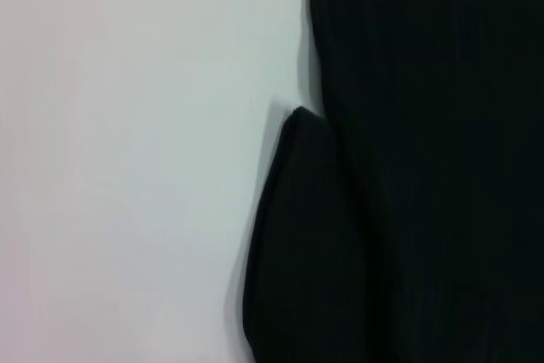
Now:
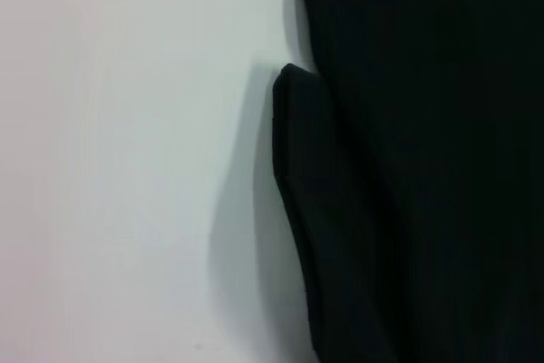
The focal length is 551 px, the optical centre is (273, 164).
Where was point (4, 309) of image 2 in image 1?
[38, 302]
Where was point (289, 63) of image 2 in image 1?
[300, 105]
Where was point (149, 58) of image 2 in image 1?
[181, 88]
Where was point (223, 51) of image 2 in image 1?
[244, 88]
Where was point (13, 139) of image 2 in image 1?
[58, 147]
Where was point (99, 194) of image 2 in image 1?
[129, 205]
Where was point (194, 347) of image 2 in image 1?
[201, 354]
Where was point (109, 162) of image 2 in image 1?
[139, 178]
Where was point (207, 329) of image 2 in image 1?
[213, 339]
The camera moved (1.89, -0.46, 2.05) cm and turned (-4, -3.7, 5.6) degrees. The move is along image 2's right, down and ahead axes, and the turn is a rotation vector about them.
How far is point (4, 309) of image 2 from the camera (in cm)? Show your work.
Match in image 1: (38, 302)
Lens distortion: small
Corrected for the turn = (38, 302) rotated by (4, 3.7, -5.6) degrees = (94, 279)
Disparity in x = 94 - 4 = 90 px
Pixels from centre = 94 - 273 = -179 px
Depth = (focal length * move right - pixels from centre * move ahead) / disparity = (551 * 1.89 - (-179) * 2.05) / 90 = (1041.39 - (-366.95)) / 90 = 1408.34 / 90 = 15.6 cm
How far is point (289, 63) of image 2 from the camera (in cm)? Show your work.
Match in image 1: (300, 105)
Lens distortion: small
Corrected for the turn = (300, 105) rotated by (4, 3.7, -5.6) degrees = (328, 61)
Disparity in x = 328 - 289 = 39 px
Pixels from centre = 328 - 273 = 55 px
Depth = (focal length * move right - pixels from centre * move ahead) / disparity = (551 * 1.89 - 55 * 2.05) / 39 = (1041.39 - 112.75) / 39 = 928.64 / 39 = 23.8 cm
